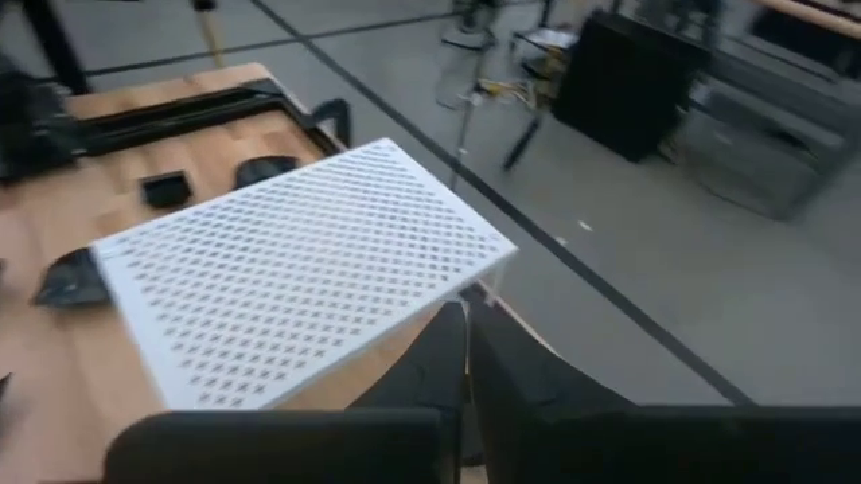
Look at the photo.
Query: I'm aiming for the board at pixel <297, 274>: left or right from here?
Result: left
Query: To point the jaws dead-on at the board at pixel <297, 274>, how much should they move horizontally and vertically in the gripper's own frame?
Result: 120 mm to the left and 99 mm down
